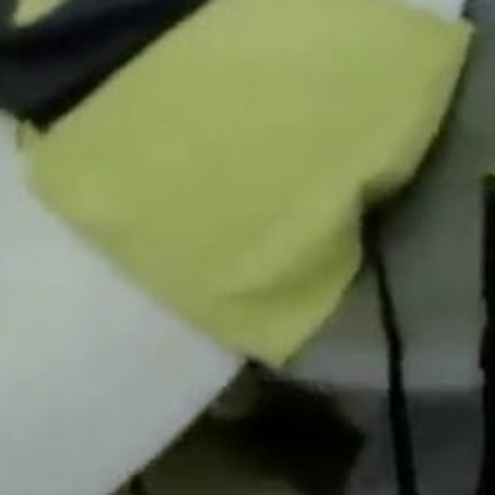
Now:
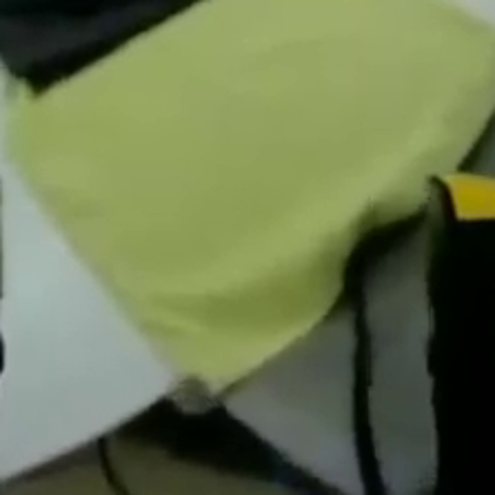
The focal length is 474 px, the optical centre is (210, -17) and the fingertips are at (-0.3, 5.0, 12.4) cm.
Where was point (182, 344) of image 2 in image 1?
[233, 334]
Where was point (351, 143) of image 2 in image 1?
[338, 135]
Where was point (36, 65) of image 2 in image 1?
[33, 106]
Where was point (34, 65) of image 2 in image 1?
[31, 106]
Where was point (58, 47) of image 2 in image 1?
[50, 87]
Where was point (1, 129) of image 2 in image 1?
[14, 169]
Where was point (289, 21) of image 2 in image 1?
[259, 36]
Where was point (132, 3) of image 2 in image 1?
[109, 38]
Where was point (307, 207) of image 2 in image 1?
[312, 195]
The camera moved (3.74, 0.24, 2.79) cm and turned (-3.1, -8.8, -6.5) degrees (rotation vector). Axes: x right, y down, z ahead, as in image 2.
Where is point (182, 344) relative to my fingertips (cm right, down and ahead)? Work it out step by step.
Same point in image 1: (233, 334)
Lens distortion: large, but it mostly cancels out here
Without the rotation = (233, 334) rotated by (3.1, 8.8, 6.5) degrees = (267, 304)
Disparity in x = 267 − 182 = 85 px
Pixels from centre = 267 − 210 = 57 px
Depth = (focal length × move right − pixels from centre × move ahead) / disparity = (474 × 3.74 − 57 × 2.79) / 85 = (1772.76 − 159.03) / 85 = 1613.73 / 85 = 19.0 cm
Right of the camera ≈ -1.4 cm
Down from the camera ≈ 18.5 cm
From the fingertips = (right, down, depth) − fingertips = (-1.4, 18.5, 19.0) − (-0.3, 5.0, 12.4) = (-1.1, 13.5, 6.6) cm
Between the fingers? no
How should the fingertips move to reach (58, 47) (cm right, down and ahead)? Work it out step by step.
Same point in image 1: (50, 87)
Lens distortion: large, but it mostly cancels out here
Without the rotation = (50, 87) rotated by (3.1, 8.8, 6.5) degrees = (120, 43)
Disparity in x = 120 − 58 = 62 px
Pixels from centre = 120 − 210 = -90 px
Depth = (focal length × move right − pixels from centre × move ahead) / disparity = (474 × 3.74 − (-90) × 2.79) / 62 = (1772.76 − (-251.1)) / 62 = 2023.86 / 62 = 32.6 cm
Right of the camera ≈ -10.9 cm
Down from the camera ≈ 4.6 cm
From the fingertips = (right, down, depth) − fingertips = (-10.9, 4.6, 32.6) − (-0.3, 5.0, 12.4) = (-10.6, -0.4, 20.2) cm
Between the fingers? no
